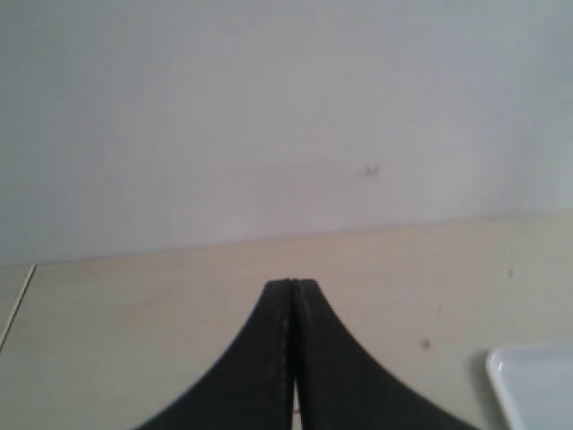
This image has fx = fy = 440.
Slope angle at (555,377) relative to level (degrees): 0
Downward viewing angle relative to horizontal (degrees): 41
